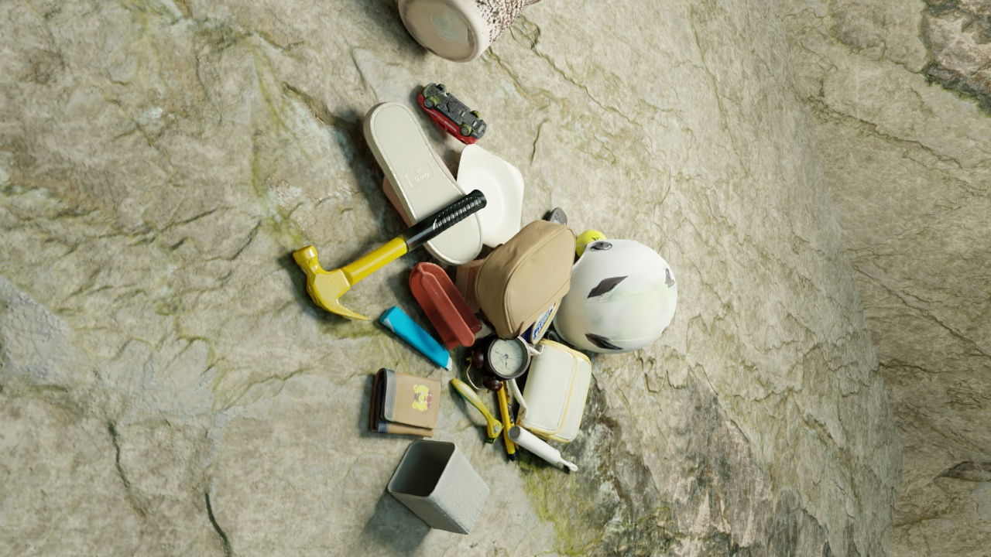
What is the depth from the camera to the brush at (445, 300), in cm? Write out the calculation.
Edge pixels: (416, 263), (470, 346)
Actual size parallel to the image plane ≈ 14.8 cm
Size in pixels = sqrt((470 - 416)^2 + (346 - 263)^2) = 99 px
Focal length ≈ 710 px
Depth = focal length * actual size / size in pixels = 710 * 14.8 / 99 = 106.1 cm
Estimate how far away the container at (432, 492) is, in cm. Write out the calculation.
Edge pixels: (399, 461), (482, 508)
Actual size parallel to the image plane ≈ 13.7 cm
Size in pixels = sqrt((482 - 399)^2 + (508 - 461)^2) = 95 px
Depth = focal length * actual size / size in pixels = 710 * 13.7 / 95 = 102.4 cm
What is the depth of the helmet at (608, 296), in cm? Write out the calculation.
Edge pixels: (560, 303), (677, 303)
Actual size parallel to the image plane ≈ 22.1 cm
Size in pixels = 677 - 560 = 117 px
Depth = focal length * actual size / size in pixels = 710 * 22.1 / 117 = 134.1 cm
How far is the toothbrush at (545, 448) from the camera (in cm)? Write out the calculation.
Edge pixels: (509, 429), (577, 470)
Actual size parallel to the image plane ≈ 13.9 cm
Size in pixels = sqrt((577 - 509)^2 + (470 - 429)^2) = 79 px
Depth = focal length * actual size / size in pixels = 710 * 13.9 / 79 = 124.9 cm
